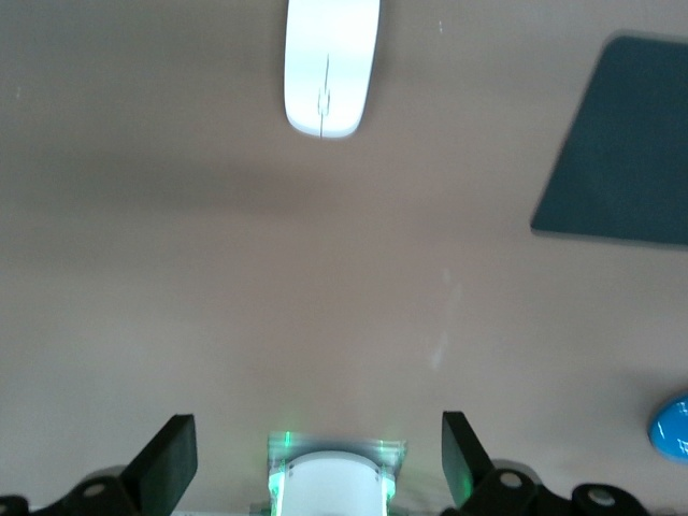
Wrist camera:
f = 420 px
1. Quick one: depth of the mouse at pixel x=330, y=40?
27.0cm
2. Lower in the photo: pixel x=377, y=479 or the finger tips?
pixel x=377, y=479
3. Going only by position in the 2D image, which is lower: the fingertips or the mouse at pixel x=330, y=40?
the fingertips
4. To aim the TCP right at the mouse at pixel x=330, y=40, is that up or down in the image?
up
